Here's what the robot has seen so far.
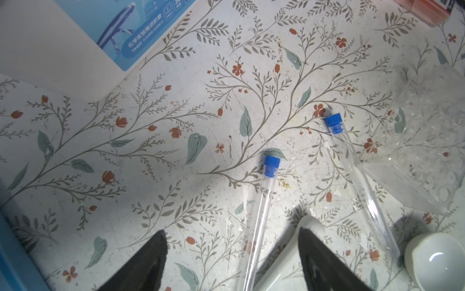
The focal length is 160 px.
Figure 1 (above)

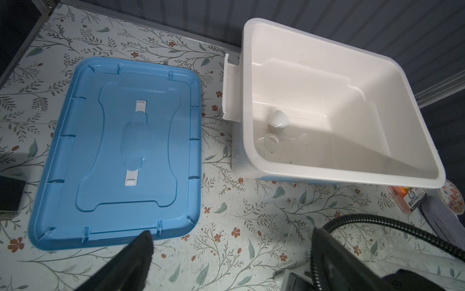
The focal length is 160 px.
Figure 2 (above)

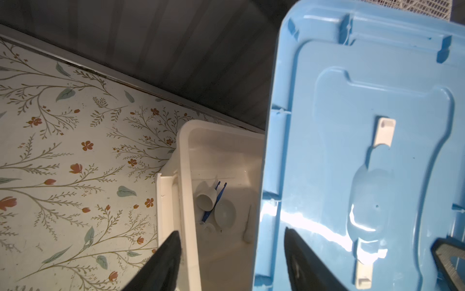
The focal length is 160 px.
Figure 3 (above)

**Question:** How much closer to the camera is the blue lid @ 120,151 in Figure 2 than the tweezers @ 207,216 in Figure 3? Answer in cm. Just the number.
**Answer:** 7.7

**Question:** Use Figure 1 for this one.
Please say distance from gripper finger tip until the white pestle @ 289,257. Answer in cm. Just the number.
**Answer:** 10.1

